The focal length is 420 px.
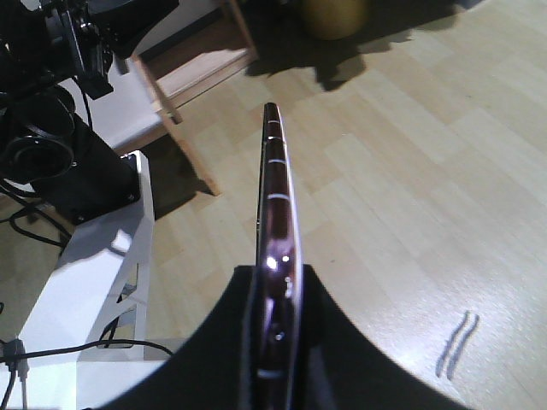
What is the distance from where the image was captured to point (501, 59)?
148.5 cm

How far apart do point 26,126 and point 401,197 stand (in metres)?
1.11

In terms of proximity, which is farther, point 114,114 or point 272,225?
point 114,114

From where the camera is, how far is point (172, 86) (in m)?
1.78

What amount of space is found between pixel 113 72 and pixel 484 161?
1.18 meters

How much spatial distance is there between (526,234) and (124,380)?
3.529 ft

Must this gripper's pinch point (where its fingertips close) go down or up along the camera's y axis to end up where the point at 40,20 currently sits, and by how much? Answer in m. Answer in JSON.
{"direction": "up", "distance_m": 0.169}

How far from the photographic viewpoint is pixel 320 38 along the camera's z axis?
1756mm

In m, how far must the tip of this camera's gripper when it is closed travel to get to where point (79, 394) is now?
0.38

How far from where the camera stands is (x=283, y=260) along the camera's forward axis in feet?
0.34

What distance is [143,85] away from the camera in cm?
127.9

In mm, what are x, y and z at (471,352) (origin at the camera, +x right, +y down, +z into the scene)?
(466, 390, 1031)

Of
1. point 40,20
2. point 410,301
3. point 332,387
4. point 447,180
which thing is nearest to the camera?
point 332,387

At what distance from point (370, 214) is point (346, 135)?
1.086 feet

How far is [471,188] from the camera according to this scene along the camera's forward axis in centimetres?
126.2

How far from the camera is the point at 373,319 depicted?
1.13 metres

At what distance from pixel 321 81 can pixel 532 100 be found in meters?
0.71

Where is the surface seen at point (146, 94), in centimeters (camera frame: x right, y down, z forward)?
(-38.6, -28.5, 125.2)

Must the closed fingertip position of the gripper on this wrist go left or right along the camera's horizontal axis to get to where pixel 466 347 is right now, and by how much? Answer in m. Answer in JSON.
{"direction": "right", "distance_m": 0.458}

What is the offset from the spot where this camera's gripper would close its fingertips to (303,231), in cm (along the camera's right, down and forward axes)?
(8.0, 9.5, 115.8)

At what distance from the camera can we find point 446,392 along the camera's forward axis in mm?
1001

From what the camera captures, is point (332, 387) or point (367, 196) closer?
point (332, 387)

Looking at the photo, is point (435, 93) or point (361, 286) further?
point (435, 93)

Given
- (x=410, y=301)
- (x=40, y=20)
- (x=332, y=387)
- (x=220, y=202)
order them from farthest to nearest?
1. (x=220, y=202)
2. (x=410, y=301)
3. (x=40, y=20)
4. (x=332, y=387)

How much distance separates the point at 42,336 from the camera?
0.47m

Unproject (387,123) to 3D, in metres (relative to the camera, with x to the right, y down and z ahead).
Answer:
(0.381, -0.233, 1.469)

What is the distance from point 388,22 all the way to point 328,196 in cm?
84.0
